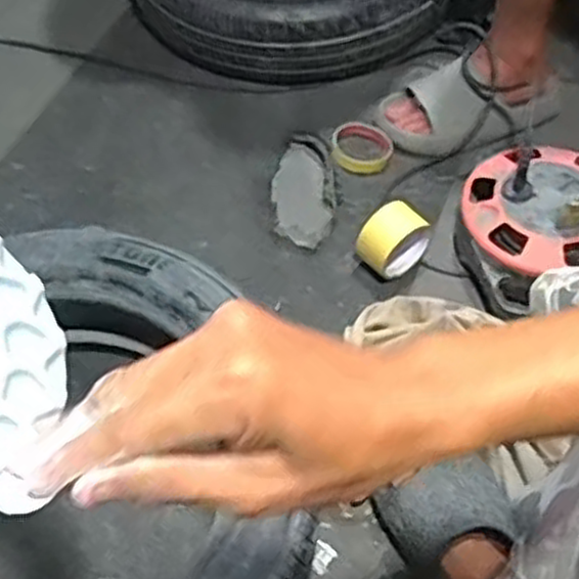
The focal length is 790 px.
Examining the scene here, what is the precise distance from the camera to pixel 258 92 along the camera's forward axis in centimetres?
120.7

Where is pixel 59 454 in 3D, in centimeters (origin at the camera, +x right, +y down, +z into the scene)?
(-8.7, 6.3, 29.4)

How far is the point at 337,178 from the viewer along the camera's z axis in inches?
43.64

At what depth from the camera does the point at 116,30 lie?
128.2cm

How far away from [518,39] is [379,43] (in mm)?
205

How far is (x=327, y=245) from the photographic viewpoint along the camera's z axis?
3.434 ft

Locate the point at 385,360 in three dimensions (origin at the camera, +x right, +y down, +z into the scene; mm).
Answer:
(39, 29, 321)

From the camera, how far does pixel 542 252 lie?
92.9cm

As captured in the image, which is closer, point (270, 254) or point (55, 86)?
point (270, 254)

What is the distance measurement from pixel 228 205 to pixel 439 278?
0.292m

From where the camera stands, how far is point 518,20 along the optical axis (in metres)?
1.062

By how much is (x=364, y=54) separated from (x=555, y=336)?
3.091ft

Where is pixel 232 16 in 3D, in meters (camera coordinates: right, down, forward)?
(-0.082, -0.390, 1.134)

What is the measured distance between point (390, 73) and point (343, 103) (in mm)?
84

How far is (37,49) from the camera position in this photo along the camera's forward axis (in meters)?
1.268

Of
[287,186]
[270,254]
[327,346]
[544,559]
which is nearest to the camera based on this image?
[327,346]

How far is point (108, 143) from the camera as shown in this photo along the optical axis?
1.142m

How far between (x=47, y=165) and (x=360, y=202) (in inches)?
17.60

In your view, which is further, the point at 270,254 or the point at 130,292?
the point at 270,254

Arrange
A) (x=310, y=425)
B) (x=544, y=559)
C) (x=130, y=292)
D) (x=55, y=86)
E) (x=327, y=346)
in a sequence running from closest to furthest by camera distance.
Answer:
(x=310, y=425)
(x=327, y=346)
(x=544, y=559)
(x=130, y=292)
(x=55, y=86)

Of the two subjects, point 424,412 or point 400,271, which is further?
point 400,271

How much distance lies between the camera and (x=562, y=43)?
1.298m

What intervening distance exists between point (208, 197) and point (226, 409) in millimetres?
792
